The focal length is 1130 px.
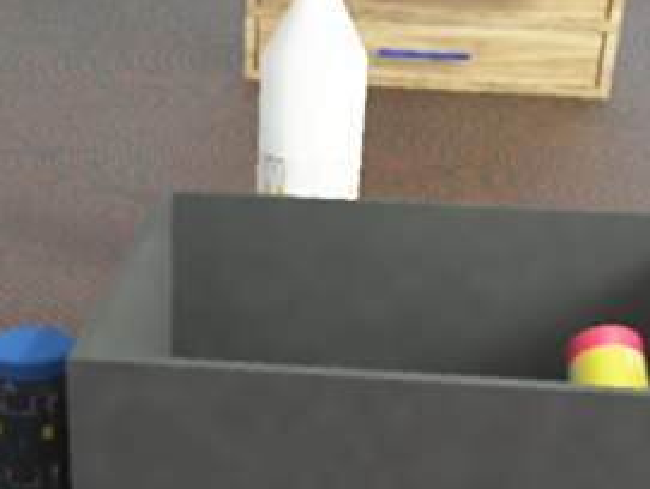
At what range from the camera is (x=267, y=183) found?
0.997m

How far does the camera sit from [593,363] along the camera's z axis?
0.719m

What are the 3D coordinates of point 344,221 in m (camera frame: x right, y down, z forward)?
(0.013, -0.016, 0.814)

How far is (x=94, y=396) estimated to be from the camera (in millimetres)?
539

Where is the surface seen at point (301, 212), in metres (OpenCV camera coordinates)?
(-0.018, -0.023, 0.813)

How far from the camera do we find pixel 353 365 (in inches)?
33.46

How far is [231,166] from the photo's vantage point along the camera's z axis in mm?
1544

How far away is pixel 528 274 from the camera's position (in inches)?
32.44

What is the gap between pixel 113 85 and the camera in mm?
2042

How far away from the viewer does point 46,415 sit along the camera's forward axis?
2.228 feet

